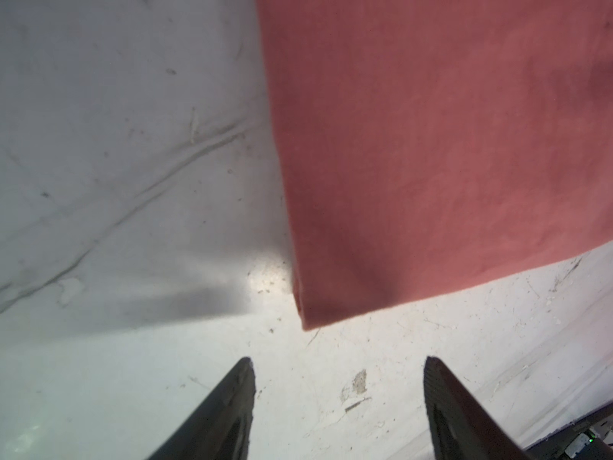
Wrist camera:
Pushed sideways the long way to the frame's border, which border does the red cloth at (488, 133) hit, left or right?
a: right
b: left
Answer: b
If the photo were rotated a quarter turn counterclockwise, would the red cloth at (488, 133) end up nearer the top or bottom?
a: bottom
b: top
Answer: b
